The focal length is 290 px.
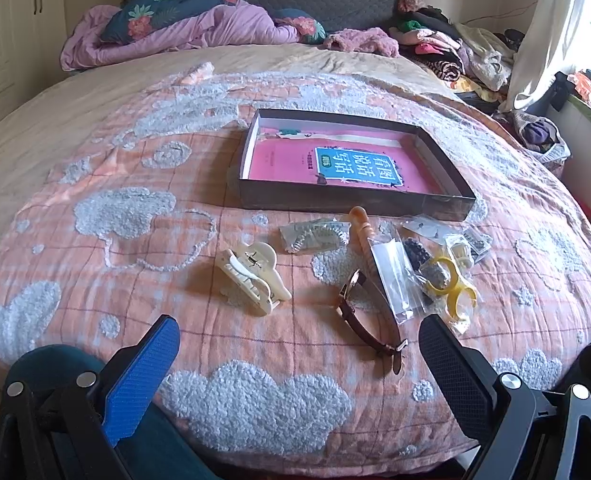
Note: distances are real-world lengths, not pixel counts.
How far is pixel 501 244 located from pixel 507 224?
51 millimetres

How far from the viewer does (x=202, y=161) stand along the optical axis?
1.313 ft

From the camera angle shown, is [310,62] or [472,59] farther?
[472,59]

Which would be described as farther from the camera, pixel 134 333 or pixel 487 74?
pixel 487 74

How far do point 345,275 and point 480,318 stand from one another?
0.510ft

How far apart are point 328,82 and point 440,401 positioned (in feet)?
2.630

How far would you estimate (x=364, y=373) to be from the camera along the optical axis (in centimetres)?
22.1

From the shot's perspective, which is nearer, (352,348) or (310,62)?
(352,348)

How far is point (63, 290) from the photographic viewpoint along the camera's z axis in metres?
0.231

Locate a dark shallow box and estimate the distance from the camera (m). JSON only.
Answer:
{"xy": [348, 205], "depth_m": 0.333}

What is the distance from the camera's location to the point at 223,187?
0.361 meters

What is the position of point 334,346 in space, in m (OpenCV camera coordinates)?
(0.032, 0.089, 0.232)

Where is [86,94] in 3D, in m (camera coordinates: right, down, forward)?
(-0.716, -0.496, 0.723)

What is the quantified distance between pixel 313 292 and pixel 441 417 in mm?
173

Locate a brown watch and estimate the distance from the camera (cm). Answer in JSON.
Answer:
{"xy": [369, 323], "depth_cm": 24.9}

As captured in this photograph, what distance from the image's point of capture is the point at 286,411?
0.676 ft

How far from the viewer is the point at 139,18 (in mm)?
981

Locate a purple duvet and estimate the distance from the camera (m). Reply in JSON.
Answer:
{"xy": [203, 31], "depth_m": 1.183}

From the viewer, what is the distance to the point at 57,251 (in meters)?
0.262

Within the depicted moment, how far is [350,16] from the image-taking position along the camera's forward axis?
1.586 metres

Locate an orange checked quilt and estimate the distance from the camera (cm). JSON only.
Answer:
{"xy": [155, 240], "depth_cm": 28.9}
